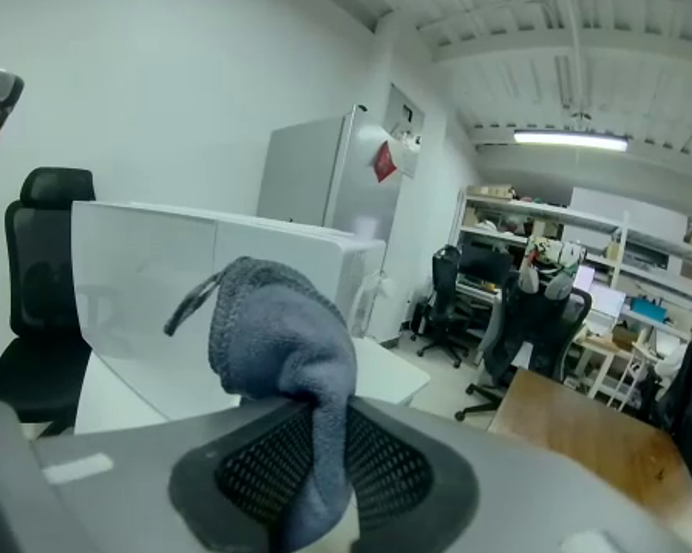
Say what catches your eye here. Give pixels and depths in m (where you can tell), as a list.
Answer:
- white box [179,268]
- cloth [280,335]: 0.100 m

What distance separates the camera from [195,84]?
83.4 cm

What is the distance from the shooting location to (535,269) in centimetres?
99.8

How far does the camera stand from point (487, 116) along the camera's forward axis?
2.425m

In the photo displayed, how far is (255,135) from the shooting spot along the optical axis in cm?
113.1

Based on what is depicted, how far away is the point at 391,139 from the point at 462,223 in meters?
2.355

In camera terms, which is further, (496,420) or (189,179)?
(189,179)

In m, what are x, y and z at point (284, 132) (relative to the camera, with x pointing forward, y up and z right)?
(1.033, 0.725, -0.297)

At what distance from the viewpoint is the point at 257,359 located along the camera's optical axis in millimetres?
99

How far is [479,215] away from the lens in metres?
2.851

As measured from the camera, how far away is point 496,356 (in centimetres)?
128.4

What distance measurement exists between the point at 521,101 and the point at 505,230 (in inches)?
67.44

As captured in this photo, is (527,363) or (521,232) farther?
(521,232)

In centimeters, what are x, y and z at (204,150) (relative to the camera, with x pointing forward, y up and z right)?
(98.5, 64.8, -71.2)

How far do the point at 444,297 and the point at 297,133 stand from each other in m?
1.859

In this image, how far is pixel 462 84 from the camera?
6.500 ft

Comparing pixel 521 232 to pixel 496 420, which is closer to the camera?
pixel 496 420

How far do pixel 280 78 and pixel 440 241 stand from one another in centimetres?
245.7
